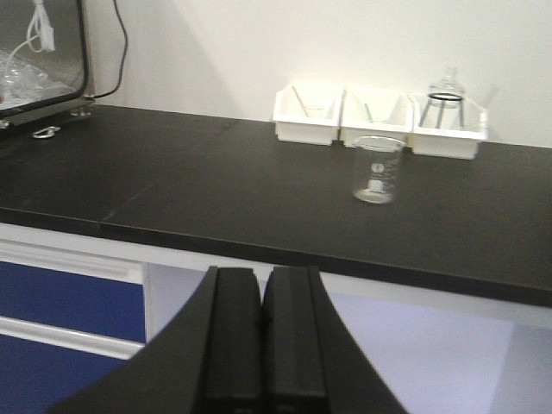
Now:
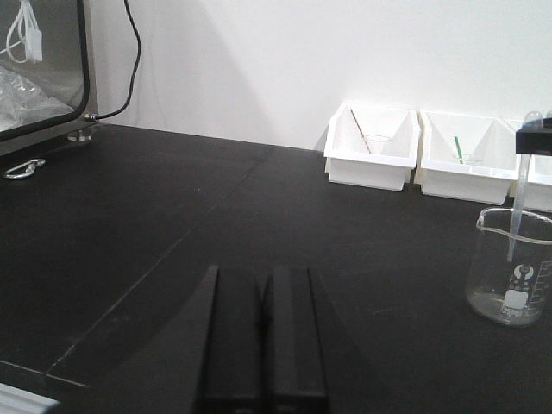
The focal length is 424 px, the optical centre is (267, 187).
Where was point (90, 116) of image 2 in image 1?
[89, 95]
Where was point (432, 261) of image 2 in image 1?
[339, 179]
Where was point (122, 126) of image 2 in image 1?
[113, 106]
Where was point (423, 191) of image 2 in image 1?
[345, 145]
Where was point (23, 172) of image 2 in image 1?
[46, 134]
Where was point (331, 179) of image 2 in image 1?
[279, 139]
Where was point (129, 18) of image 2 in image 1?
[118, 18]
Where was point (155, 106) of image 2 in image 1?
[140, 89]
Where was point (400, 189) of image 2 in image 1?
[329, 144]
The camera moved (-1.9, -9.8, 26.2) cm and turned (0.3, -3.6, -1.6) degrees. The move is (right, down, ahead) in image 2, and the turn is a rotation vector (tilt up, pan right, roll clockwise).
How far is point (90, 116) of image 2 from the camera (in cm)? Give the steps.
Match in image 1: (89, 95)
Lens distortion: small
With the camera's turn undone = (89, 95) rotated by (-0.3, 3.6, 1.6) degrees = (122, 95)
Disparity in x = 122 - 90 = 32 px
Pixels from centre = 122 - 267 = -145 px
Depth = (focal length · move right - pixels from centre · move ahead) / disparity = (424 · (-1.9) - (-145) · 26.2) / 32 = (-805.6 - (-3799)) / 32 = 2993.4 / 32 = 93.5 cm
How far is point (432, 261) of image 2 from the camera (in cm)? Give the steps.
Match in image 1: (339, 179)
Lens distortion: small
With the camera's turn undone = (339, 179) rotated by (-0.3, 3.6, 1.6) degrees = (367, 184)
Disparity in y = 184 - 261 = -77 px
Pixels from centre = 184 - 187 = -3 px
Depth = (focal length · move down - pixels from centre · move ahead) / disparity = (424 · (-9.8) - (-3) · 26.2) / (-77) = (-4155.2 - (-78.6)) / (-77) = -4076.6 / (-77) = 52.9 cm
